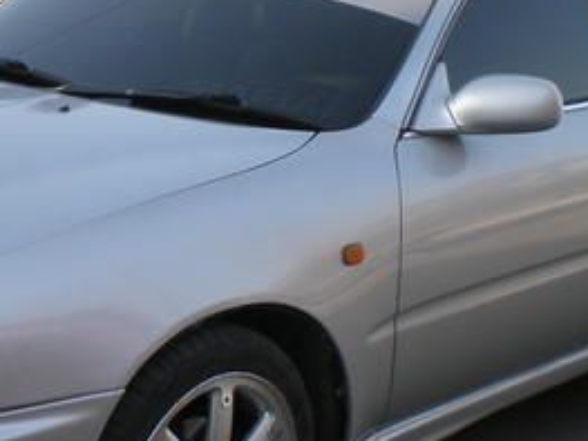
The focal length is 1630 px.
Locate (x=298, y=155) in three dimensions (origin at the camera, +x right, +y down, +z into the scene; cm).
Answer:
(1, -15, 373)

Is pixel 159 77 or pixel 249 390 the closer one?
pixel 249 390

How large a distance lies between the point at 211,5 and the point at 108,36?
29cm

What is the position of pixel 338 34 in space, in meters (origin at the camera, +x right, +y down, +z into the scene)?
(0.11, -0.48, 4.21)

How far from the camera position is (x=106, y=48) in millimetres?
4302

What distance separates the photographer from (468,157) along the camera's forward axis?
13.3 feet

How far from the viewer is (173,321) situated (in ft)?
10.5

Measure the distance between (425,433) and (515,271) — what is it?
1.58 ft

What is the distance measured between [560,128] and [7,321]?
195cm

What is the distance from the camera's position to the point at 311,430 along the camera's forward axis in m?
3.66

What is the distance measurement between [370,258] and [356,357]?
0.23m

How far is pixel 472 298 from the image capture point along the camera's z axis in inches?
161

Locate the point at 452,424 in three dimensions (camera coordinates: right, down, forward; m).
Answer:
(0.40, 0.52, 4.17)

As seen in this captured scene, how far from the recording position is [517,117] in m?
3.95

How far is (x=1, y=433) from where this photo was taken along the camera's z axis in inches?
116

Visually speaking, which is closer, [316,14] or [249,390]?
[249,390]

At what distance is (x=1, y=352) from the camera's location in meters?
2.94

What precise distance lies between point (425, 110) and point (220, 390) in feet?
3.32

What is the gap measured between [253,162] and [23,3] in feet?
4.65

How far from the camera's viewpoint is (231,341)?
3369 millimetres
